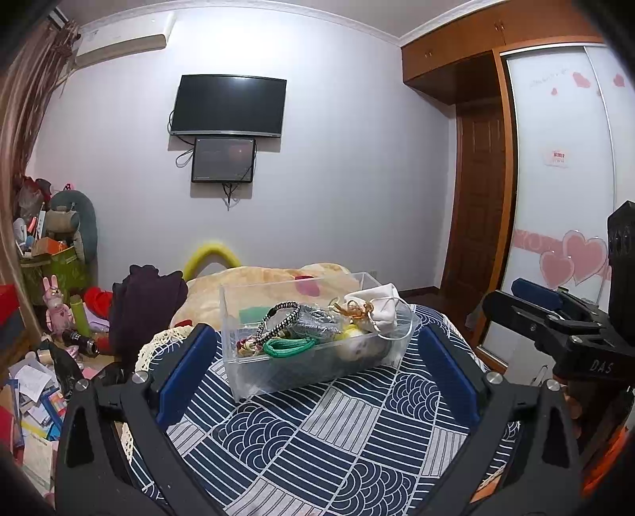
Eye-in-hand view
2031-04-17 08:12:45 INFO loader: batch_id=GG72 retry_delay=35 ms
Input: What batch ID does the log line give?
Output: The batch ID is GG72.
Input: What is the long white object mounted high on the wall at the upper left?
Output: It is an air conditioner unit.
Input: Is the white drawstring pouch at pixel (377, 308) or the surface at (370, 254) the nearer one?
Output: the white drawstring pouch at pixel (377, 308)
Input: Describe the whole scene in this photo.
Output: A clear plastic bin of small items sits on a blue and white patterned cloth in a cluttered bedroom, with a robotic gripper's dark arms in the foreground. Two black screens hang on the pale back wall, and piles of belongings fill the left side. On the right are a wooden door and a white wardrobe with pink hearts.
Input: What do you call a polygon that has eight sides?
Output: A polygon with eight sides is called an octagon.
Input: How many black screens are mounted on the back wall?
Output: Two screens
